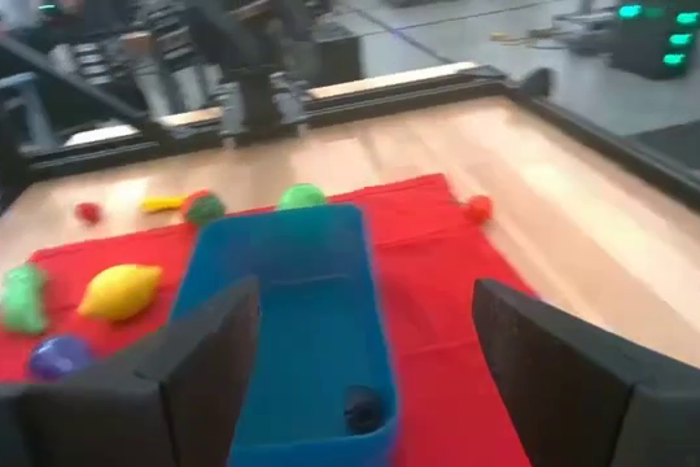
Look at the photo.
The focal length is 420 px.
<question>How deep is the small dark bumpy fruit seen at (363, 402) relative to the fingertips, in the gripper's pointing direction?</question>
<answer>Around 10.1 cm forward.</answer>
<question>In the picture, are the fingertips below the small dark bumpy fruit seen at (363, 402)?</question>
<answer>No.</answer>
